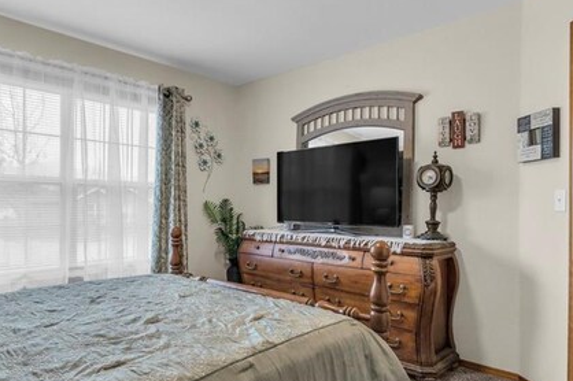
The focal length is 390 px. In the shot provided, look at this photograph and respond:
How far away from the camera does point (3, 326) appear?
1394mm

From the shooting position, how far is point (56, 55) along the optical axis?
9.90ft

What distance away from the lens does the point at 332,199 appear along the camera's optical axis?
11.8ft

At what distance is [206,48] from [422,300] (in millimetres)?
2700

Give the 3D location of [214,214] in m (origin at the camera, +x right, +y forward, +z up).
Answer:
(-0.80, 4.18, -0.26)

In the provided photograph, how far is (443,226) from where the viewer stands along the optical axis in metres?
3.24

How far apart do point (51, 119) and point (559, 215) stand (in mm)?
3595

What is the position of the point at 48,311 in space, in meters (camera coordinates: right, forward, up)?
(-1.07, 1.62, -0.55)

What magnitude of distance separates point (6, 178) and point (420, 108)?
3.25 meters

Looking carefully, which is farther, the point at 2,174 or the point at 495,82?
the point at 495,82

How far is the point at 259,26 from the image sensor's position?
314 centimetres

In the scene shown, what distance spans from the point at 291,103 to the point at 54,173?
7.86 ft

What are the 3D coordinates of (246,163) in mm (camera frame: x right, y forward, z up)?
(-491, 4541, 304)

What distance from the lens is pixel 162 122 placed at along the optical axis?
3.68 m

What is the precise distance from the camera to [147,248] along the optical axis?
3.53 m

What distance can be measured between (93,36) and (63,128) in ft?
2.66

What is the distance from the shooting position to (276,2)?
2778 millimetres

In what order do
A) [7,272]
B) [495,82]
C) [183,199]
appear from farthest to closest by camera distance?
[183,199] → [495,82] → [7,272]

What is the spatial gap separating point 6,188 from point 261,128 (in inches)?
102

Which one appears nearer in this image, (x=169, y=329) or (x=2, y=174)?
(x=169, y=329)

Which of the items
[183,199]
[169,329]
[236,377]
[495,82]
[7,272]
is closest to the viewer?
[236,377]

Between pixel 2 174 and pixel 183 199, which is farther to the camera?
pixel 183 199

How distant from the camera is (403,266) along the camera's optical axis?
2.84 meters
